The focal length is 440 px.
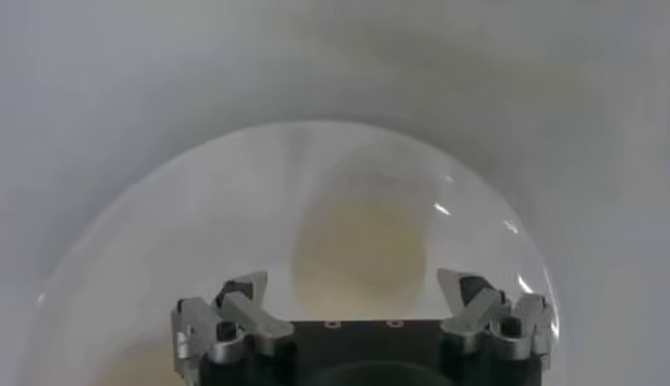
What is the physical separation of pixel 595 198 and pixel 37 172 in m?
0.351

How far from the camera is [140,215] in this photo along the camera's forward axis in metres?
0.233

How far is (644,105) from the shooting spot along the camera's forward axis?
1.004 feet

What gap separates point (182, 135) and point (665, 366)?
37.9cm

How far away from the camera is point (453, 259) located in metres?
0.273

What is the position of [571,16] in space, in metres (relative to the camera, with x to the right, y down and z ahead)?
(0.161, -0.120, 0.290)

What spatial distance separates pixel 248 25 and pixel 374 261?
6.24 inches

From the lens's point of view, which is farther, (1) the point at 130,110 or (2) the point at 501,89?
(2) the point at 501,89

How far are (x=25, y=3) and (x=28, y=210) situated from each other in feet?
0.362

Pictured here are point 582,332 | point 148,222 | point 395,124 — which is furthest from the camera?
point 582,332

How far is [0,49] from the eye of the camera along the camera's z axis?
8.88 inches

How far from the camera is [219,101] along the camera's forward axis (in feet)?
0.816

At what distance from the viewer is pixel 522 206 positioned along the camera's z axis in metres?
0.292

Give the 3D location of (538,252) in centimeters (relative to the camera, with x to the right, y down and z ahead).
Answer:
(12.8, 3.8, 27.5)

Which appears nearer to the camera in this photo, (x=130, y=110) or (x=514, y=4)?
(x=130, y=110)

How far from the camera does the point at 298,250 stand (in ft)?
0.846

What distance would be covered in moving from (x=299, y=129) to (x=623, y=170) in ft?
0.771

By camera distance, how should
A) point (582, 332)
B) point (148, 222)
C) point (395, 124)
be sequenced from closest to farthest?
point (148, 222), point (395, 124), point (582, 332)

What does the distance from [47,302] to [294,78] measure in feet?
0.587

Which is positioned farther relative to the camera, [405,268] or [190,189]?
[405,268]

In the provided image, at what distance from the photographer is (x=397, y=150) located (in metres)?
0.253

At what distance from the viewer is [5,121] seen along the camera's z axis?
0.748ft

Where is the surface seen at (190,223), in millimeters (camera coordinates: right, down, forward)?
(-80, 17, 242)
